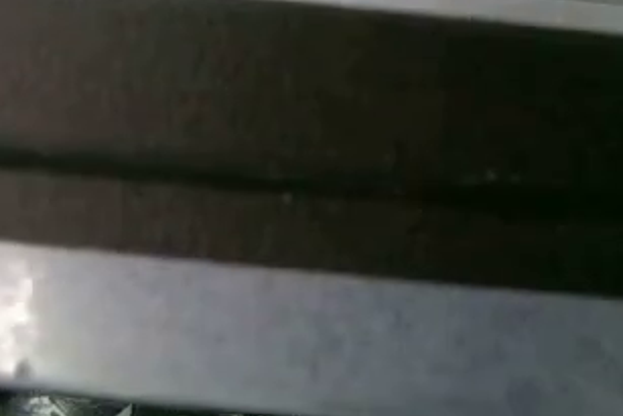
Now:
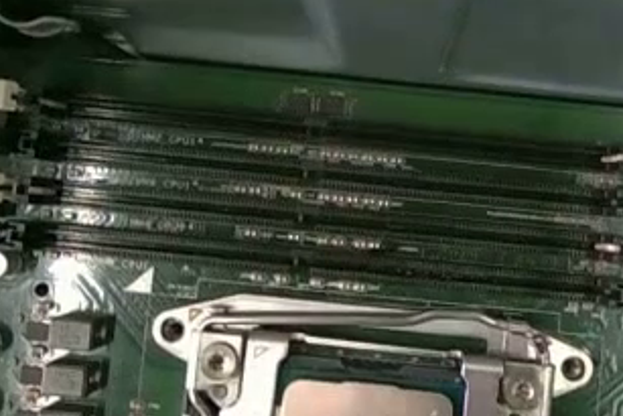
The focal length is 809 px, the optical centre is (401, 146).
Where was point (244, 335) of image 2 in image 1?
out of view
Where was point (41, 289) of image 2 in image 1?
out of view
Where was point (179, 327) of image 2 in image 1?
out of view
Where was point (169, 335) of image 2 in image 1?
out of view
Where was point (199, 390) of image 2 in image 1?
out of view
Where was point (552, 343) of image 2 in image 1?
out of view
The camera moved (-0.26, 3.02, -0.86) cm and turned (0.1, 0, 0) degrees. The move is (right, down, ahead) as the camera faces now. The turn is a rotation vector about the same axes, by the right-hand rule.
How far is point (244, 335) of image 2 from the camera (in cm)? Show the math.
In image 1: out of view, so can't triangulate
Depth ≈ 18.4 cm
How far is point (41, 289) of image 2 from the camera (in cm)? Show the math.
In image 1: out of view, so can't triangulate
Depth ≈ 18.8 cm
